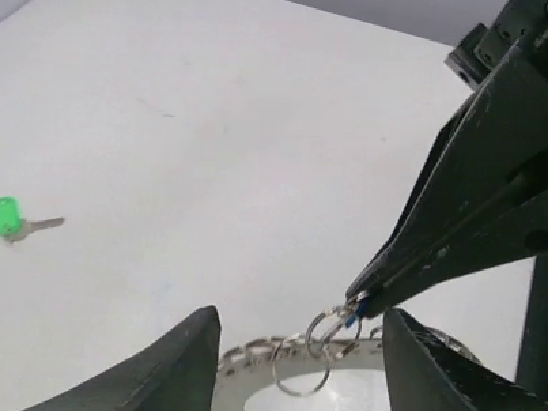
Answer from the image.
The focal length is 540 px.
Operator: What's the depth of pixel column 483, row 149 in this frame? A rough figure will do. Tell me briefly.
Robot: Roughly 5 inches.
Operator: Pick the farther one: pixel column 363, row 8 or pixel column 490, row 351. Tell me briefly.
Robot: Pixel column 363, row 8.
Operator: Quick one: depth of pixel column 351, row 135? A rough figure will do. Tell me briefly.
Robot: Around 24 inches.
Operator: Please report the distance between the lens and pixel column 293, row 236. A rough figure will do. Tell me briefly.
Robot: Maybe 20 inches.
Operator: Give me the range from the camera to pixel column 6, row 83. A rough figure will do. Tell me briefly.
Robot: The depth is 25 inches.
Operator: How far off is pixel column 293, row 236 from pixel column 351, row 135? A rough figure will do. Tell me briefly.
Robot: They're about 6 inches apart.
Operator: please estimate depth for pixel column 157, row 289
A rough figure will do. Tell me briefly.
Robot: I'd estimate 18 inches.
